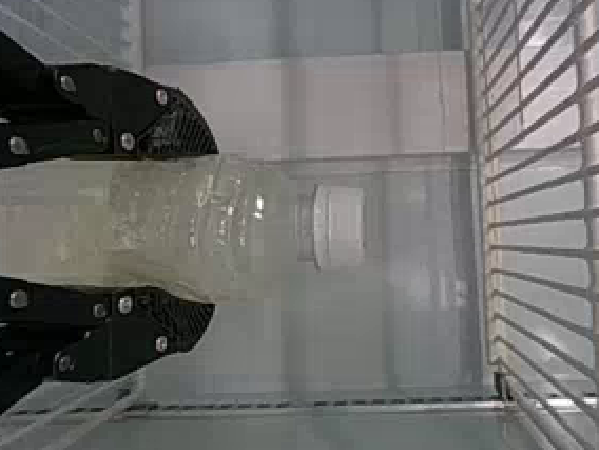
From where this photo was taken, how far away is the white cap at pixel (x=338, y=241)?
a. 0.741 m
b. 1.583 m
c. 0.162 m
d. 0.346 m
c

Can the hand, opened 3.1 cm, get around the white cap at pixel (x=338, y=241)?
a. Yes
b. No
a

